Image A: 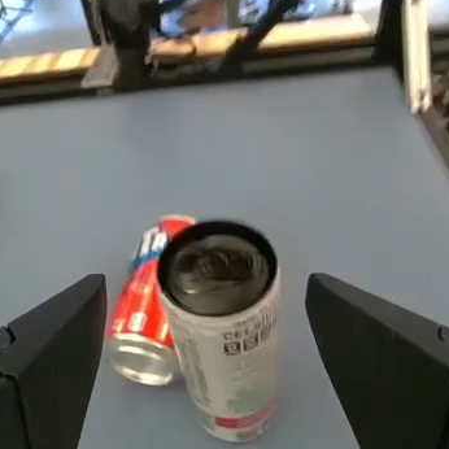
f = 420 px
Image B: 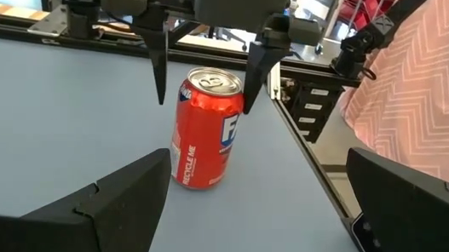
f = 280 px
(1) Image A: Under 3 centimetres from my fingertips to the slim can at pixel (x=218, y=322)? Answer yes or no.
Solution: no
